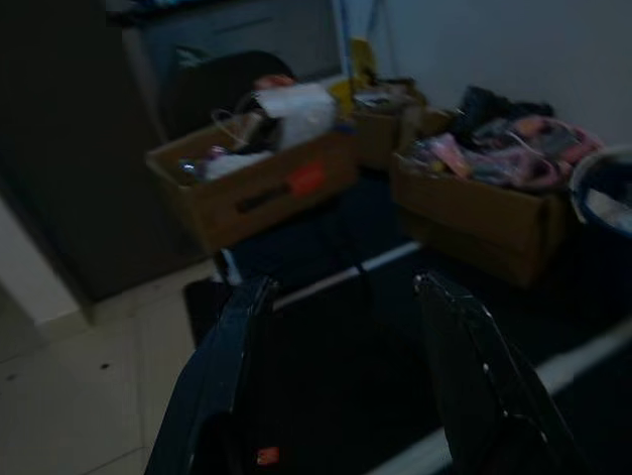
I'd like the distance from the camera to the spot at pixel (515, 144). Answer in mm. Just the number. 1124
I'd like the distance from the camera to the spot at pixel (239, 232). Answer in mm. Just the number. 938
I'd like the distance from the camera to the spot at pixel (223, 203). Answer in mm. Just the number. 884
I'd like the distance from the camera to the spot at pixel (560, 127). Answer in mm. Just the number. 1098
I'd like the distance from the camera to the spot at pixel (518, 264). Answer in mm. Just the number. 1103
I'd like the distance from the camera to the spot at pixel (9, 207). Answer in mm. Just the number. 1181
